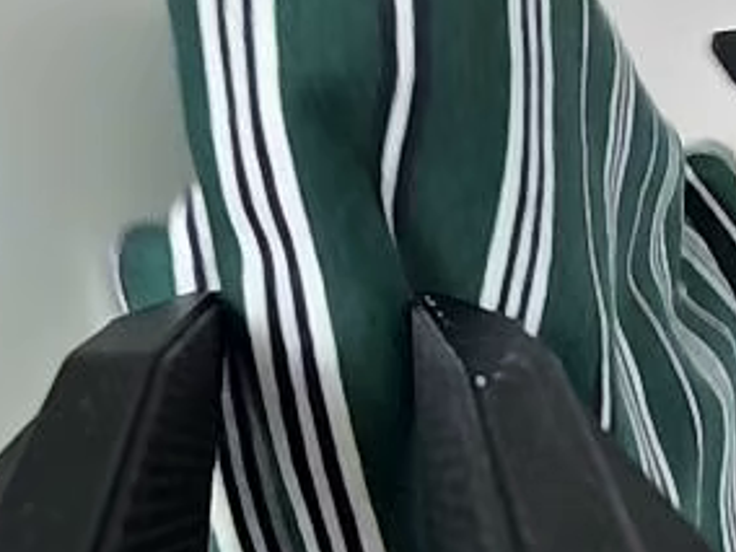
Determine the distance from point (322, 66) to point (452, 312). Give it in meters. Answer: 0.035 meters
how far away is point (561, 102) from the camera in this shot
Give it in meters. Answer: 0.128 meters
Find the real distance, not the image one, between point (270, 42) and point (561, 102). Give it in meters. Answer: 0.054 meters
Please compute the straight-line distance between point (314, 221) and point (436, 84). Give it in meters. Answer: 0.029 meters
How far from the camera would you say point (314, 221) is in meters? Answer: 0.090 meters
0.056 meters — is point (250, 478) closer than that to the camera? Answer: no
